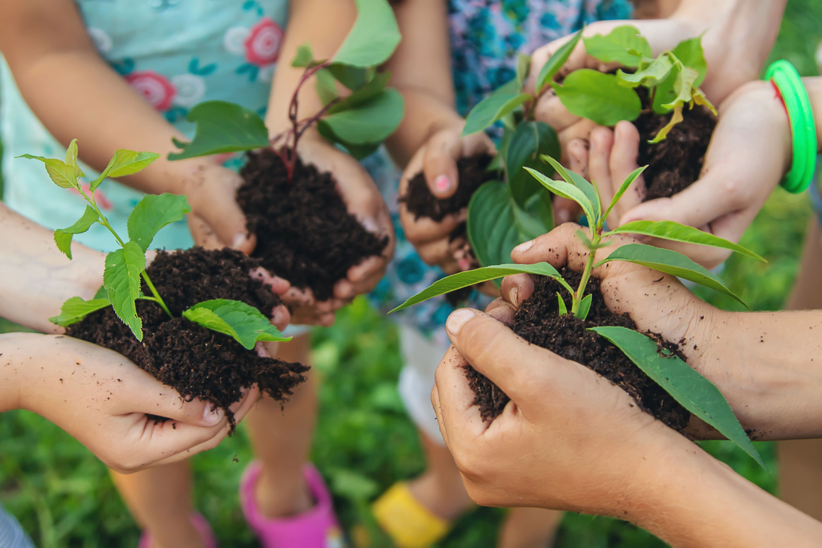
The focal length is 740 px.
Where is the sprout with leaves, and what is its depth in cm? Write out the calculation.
Pixel: (638, 255)
Edges: (527, 169), (764, 465)
Apparent size = √((764 - 527)² + (465 - 169)²) = 379 px
True size ≈ 14.2 cm
Distance from the camera = focal length × true size / apparent size = 740 × 14.2 / 379 = 27.7 cm
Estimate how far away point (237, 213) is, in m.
0.390
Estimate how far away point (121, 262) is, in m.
0.279
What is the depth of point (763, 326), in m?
0.312
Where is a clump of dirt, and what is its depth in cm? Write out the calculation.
Pixel: (192, 341)
Edges: (89, 314), (305, 370)
Apparent size = √((305 - 89)² + (370 - 314)²) = 223 px
True size ≈ 9.5 cm
Distance from the camera = focal length × true size / apparent size = 740 × 9.5 / 223 = 31.5 cm
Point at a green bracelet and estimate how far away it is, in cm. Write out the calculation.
Pixel: (798, 124)
Edges: (786, 61), (806, 188)
Apparent size = √((806 - 786)² + (188 - 61)²) = 129 px
True size ≈ 6.3 cm
Distance from the camera = focal length × true size / apparent size = 740 × 6.3 / 129 = 36.1 cm
